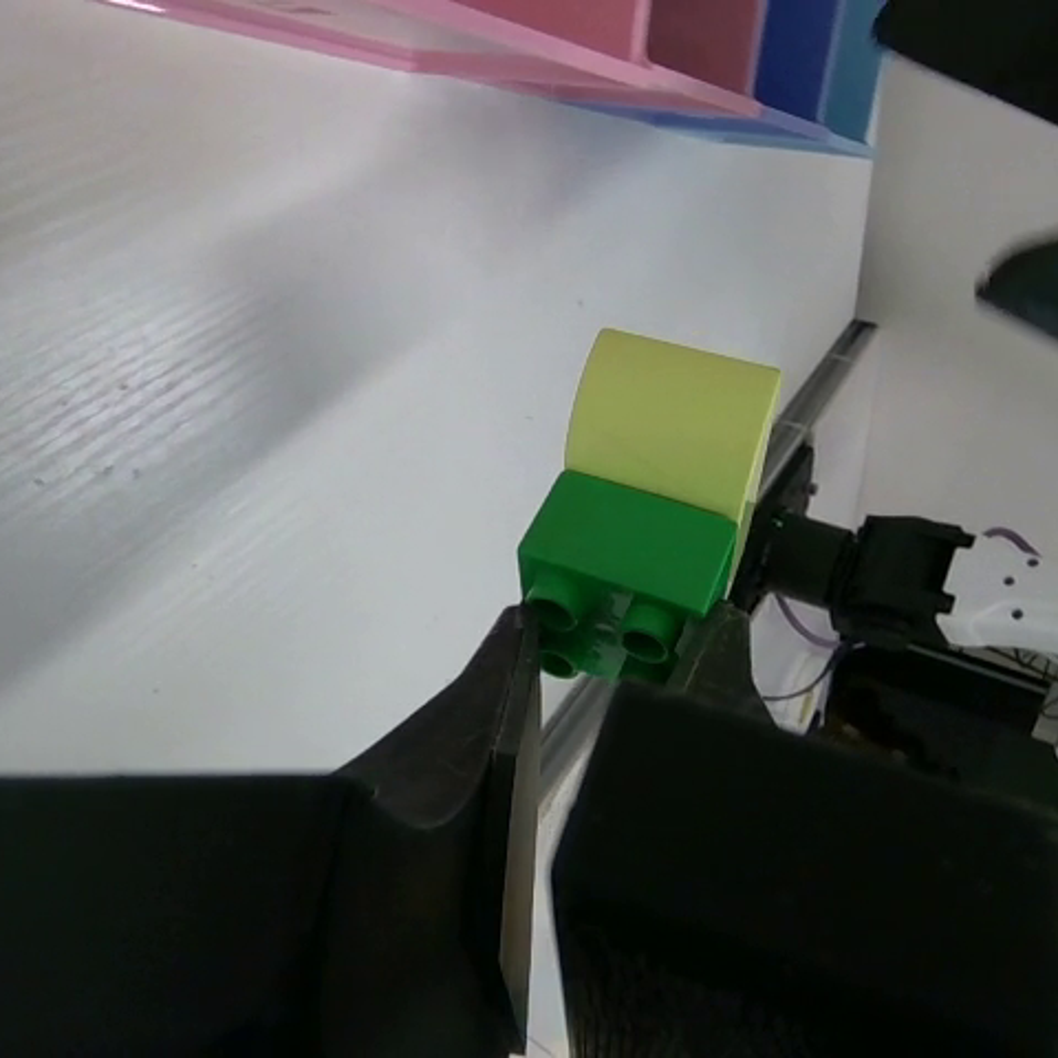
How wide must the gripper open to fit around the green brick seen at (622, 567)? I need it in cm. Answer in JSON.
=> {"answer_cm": 3.2}
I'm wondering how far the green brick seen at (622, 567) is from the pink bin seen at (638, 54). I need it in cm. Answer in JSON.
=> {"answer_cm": 13.7}
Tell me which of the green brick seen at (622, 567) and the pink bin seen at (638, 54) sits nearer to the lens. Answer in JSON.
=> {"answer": "green brick"}
